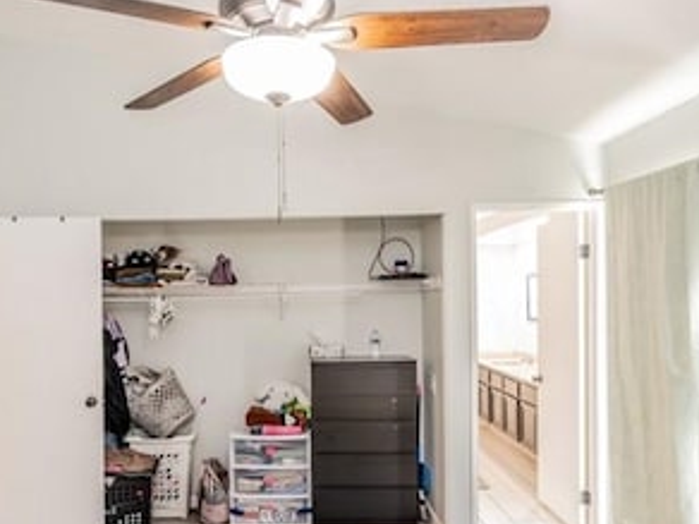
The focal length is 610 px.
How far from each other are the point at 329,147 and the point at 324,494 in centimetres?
224

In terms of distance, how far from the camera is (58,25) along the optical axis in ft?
11.1

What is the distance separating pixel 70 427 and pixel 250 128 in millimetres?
2143

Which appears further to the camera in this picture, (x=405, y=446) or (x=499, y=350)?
(x=499, y=350)

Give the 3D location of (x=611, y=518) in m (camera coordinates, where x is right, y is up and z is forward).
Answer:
(1.53, -1.54, 3.72)

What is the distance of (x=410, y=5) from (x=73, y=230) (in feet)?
7.58

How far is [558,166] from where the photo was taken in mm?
3944

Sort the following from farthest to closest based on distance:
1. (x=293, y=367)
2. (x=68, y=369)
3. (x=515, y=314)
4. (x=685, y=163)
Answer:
(x=515, y=314), (x=293, y=367), (x=68, y=369), (x=685, y=163)

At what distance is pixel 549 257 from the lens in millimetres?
4395

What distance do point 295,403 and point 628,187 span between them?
2.38 m

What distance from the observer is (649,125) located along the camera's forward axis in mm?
3466

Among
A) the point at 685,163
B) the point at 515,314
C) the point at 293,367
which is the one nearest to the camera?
the point at 685,163

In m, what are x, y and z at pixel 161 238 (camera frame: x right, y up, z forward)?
(-1.38, 0.17, 4.25)

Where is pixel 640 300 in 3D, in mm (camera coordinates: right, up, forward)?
(1473, -211, 3319)

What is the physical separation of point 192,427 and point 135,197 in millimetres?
1685

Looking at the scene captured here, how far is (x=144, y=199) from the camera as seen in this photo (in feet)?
12.1

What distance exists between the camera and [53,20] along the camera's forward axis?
3312 mm

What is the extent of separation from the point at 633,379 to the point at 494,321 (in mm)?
4908

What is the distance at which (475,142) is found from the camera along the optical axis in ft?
12.9

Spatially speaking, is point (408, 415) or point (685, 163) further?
point (408, 415)

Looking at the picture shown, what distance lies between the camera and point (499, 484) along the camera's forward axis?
5.05 m

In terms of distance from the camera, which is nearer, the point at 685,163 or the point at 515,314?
the point at 685,163

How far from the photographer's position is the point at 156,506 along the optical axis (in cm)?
396
